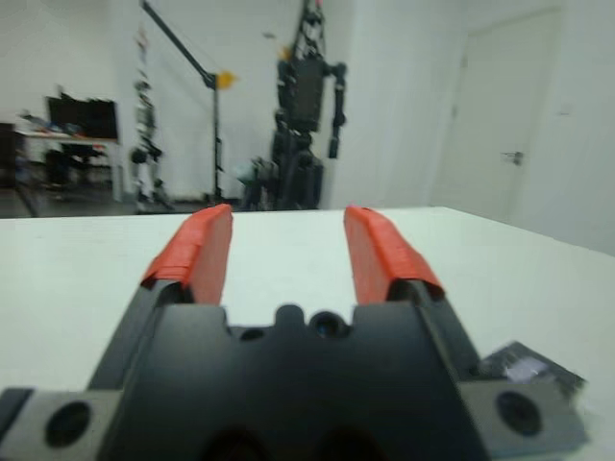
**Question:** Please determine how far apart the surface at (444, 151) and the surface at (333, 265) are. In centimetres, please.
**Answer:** 286

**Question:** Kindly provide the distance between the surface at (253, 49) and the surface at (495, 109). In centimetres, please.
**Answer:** 216

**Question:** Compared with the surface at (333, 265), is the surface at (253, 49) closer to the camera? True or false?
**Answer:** False.

